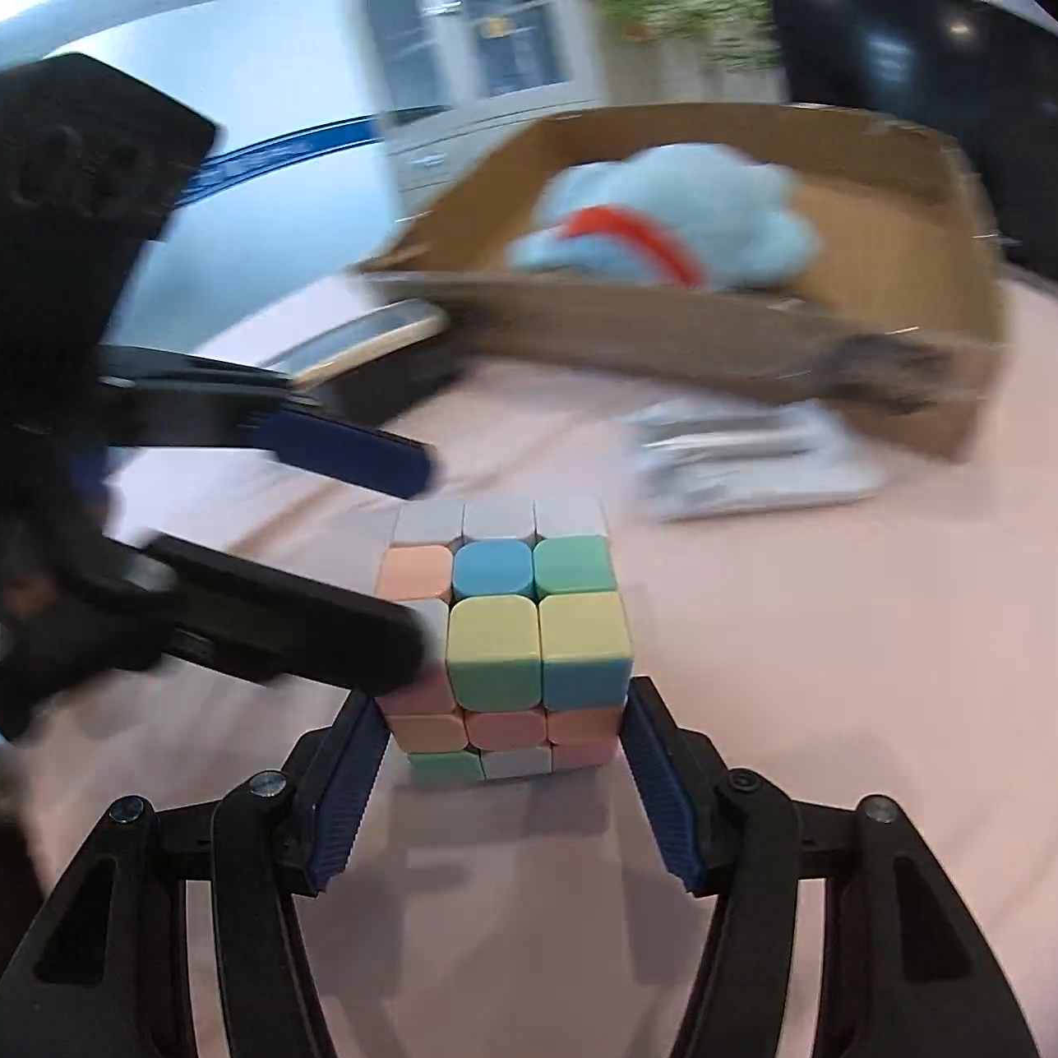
Jaw opening for the pastel puzzle cube? Measure in inches. Leave out the unit.
0.7
Looking at this photo, what's the depth of the blue plush toy? Measure in inches. Leave out the unit.
8.6
The cardboard box at pixel (667, 328) from the pale case at pixel (362, 337), distance? Measure in inches. Leave out the unit.
6.9
I want to know how far the pastel puzzle cube is from the camera. Measure in inches. Leave out the unit.
4.0
Tell me how far into the scene the pale case sits, measured from the camera. Measure in inches. Leave out the unit.
10.9
